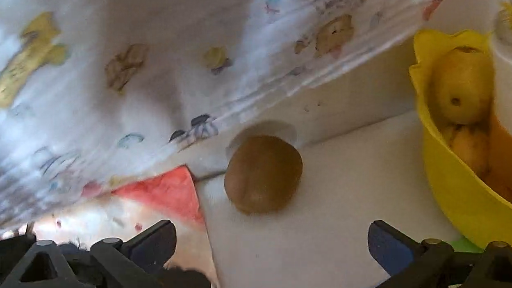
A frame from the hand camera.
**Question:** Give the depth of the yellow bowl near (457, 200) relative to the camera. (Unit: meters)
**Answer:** The depth is 0.165 meters.

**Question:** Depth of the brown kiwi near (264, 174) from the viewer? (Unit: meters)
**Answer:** Depth: 0.220 meters.

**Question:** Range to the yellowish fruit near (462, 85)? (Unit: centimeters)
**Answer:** Around 17.6 centimeters.

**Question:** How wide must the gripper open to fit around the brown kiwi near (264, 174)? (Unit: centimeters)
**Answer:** About 5.5 centimeters.

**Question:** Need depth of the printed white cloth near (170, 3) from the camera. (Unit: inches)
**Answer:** Around 5.8 inches.

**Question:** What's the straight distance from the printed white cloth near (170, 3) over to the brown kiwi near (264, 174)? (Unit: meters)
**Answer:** Estimated: 0.131 meters.

